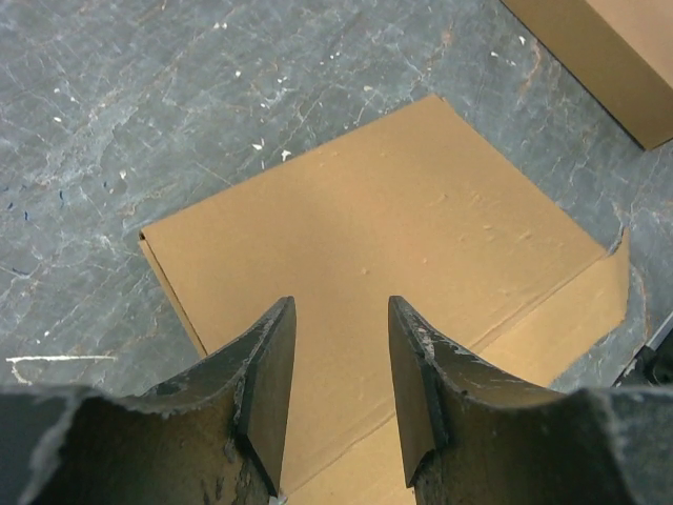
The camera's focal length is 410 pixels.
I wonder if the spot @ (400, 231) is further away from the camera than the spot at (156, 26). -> no
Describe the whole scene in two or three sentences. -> Two dark gripper fingers reach in from the bottom of the view over a flat brown cardboard piece with a flap along one side. It lies on a worn grey surface covered in scratches and pale specks. Part of another brown cardboard object shows in the top right corner.
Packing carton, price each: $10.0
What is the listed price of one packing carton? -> $10.0 each
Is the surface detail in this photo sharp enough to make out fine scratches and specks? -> Yes, the image is clear enough to show fine scratches and specks.
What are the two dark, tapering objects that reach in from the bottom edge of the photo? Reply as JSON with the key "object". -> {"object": "gripper fingers"}
